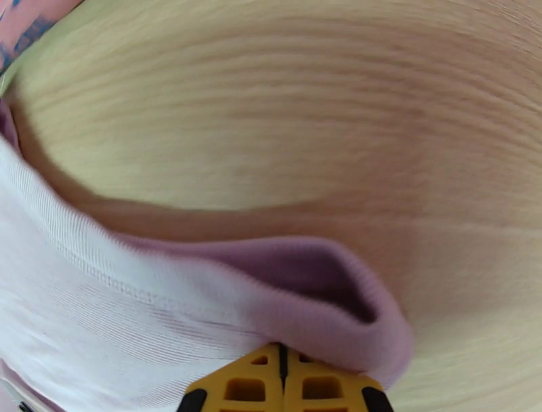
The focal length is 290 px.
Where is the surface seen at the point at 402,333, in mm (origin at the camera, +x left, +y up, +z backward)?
(-40, -38, -79)

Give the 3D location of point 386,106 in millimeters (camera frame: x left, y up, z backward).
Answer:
(-28, 28, -67)

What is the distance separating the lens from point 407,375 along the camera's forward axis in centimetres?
8.8

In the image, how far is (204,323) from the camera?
9.0 cm

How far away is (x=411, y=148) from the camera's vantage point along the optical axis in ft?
0.225

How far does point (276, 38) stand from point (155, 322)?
0.104 metres

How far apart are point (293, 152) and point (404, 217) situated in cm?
3.5

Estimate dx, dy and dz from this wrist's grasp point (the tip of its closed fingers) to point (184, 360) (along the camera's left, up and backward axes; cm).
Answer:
(4.0, -1.0, -0.8)

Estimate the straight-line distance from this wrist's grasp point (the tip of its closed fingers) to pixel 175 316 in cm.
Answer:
4.1

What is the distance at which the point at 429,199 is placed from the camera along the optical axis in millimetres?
71

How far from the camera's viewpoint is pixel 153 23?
68mm

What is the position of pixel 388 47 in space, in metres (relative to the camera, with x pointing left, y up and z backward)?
(-0.029, 0.045, -0.062)

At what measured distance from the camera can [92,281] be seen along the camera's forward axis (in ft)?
0.316

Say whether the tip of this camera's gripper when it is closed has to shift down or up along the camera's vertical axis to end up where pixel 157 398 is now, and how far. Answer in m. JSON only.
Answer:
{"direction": "down", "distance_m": 0.047}

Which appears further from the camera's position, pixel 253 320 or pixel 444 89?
pixel 253 320

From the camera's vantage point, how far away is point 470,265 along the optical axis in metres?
0.074

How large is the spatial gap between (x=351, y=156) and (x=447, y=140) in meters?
0.028

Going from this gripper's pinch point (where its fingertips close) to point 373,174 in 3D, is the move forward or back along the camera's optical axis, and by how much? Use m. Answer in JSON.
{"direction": "back", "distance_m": 0.018}

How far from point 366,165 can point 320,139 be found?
0.045 ft

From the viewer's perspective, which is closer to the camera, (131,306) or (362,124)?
(362,124)

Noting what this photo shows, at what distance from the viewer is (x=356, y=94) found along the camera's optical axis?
6.7 centimetres

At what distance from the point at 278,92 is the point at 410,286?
68mm

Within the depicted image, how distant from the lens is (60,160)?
8.5cm
